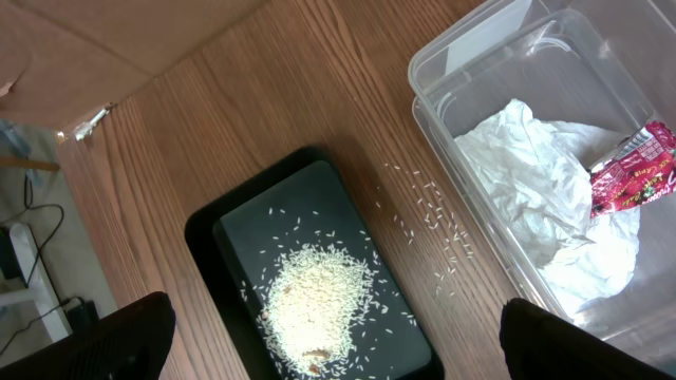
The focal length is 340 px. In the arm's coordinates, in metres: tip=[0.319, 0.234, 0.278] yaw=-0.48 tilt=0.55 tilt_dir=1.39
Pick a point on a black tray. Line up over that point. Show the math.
Black tray: at (233, 227)
Spot straight below the gripper: (383, 239)
Gap right in the image ≈ -0.178 m
Gap up in the image ≈ 0.010 m
Image right, in the arm's axes = (cos(yaw), sin(yaw)) = (cos(-0.48), sin(-0.48)) = (0.887, -0.462)
Image up, in the arm's axes = (-sin(yaw), cos(yaw)) = (0.462, 0.887)
Move = gap right × image right + gap up × image up = -0.178 × (0.887, -0.462) + 0.010 × (0.462, 0.887) = (-0.153, 0.091) m
Target = tip + move = (0.319, 0.234) + (-0.153, 0.091) = (0.166, 0.325) m
Distance to move = √((-0.153)² + 0.091²) = 0.178 m
Lined up already (within 0.02 m)? 0.178 ≥ 0.02, so no
